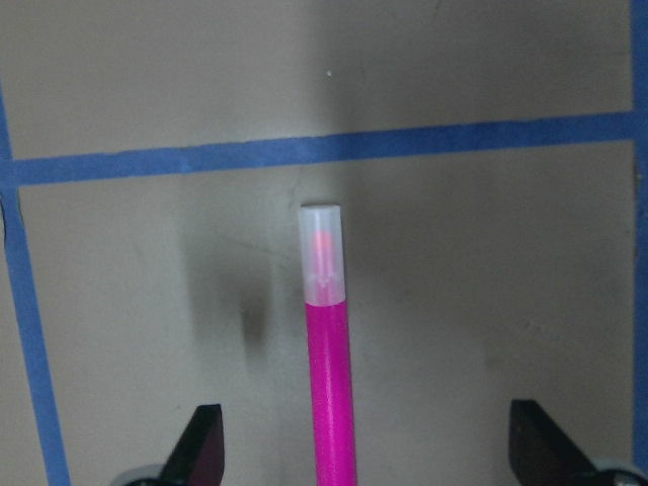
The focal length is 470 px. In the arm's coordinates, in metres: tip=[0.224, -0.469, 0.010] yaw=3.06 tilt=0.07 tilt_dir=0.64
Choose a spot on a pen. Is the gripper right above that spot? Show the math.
Pen: at (333, 396)
Spot straight below the gripper: (361, 384)
Error right in the image: about -0.011 m
Error up in the image: about -0.002 m
Image right, in the arm's axes = (cos(yaw), sin(yaw)) = (cos(3.06), sin(3.06)) = (-0.997, 0.082)
Image up, in the arm's axes = (-sin(yaw), cos(yaw)) = (-0.082, -0.997)
Move = error right * image right + error up * image up = -0.011 * (-0.997, 0.082) + (-0.002) * (-0.082, -0.997) = (0.011, 0.001) m
Goal = tip + move = (0.224, -0.469) + (0.011, 0.001) = (0.235, -0.468) m
Distance to move = sqrt(0.011^2 + 0.001^2) = 0.011 m
Lined up (within 0.02 m)? 0.011 < 0.02, so yes
